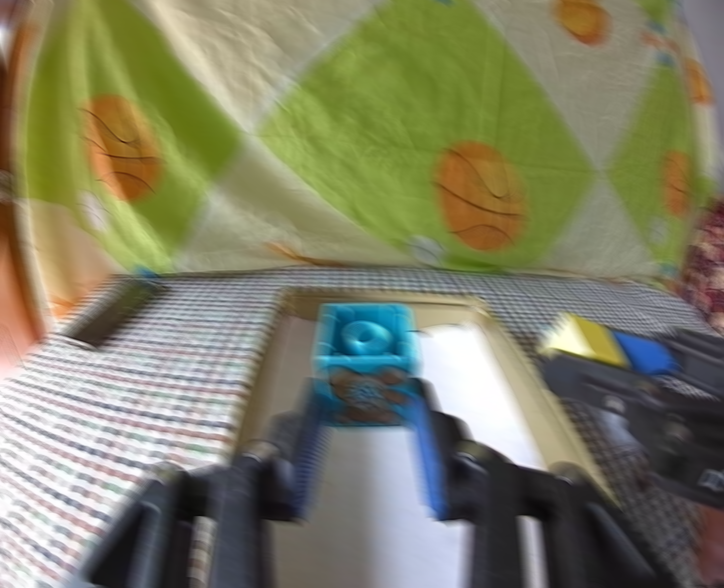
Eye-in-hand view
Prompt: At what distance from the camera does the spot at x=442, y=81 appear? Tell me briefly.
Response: Around 346 mm.

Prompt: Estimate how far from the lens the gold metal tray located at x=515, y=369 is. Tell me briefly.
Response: Estimated at 229 mm.

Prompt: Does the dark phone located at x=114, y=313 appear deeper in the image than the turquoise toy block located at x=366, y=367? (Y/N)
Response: Y

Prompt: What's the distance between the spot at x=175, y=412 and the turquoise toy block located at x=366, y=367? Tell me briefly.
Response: roughly 198 mm

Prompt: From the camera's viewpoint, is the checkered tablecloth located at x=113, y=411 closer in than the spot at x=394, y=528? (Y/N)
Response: N

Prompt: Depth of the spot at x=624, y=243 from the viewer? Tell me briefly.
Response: Roughly 487 mm from the viewpoint.

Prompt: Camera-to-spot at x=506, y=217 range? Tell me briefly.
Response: Around 440 mm.

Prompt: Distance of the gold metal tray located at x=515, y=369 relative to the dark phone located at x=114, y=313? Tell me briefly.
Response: 441 mm

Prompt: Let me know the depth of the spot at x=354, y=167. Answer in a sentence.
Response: Its depth is about 393 mm.

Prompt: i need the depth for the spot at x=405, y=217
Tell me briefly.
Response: Roughly 433 mm.

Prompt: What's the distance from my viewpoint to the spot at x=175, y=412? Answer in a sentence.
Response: I'd estimate 212 mm.

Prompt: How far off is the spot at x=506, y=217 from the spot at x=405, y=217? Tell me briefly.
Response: About 155 mm.

